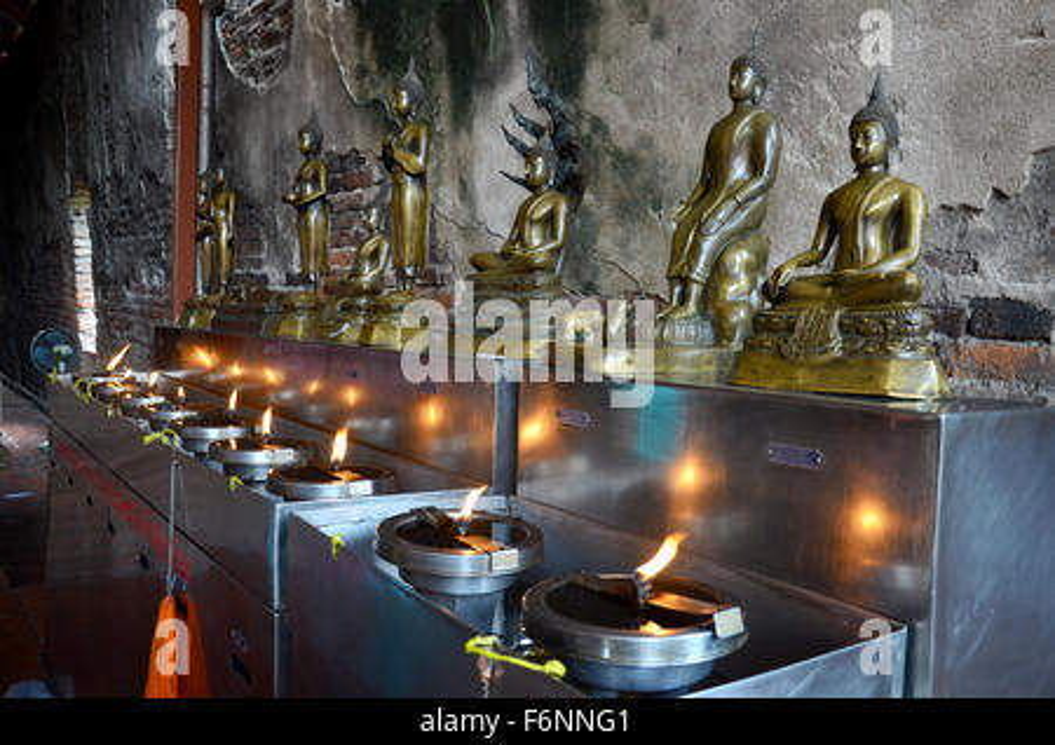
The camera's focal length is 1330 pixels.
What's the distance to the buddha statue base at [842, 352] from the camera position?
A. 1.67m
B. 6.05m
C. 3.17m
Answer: A
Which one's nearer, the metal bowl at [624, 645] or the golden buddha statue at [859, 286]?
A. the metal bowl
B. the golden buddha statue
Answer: A
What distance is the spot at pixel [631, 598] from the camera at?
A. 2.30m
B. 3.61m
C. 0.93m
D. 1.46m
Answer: D
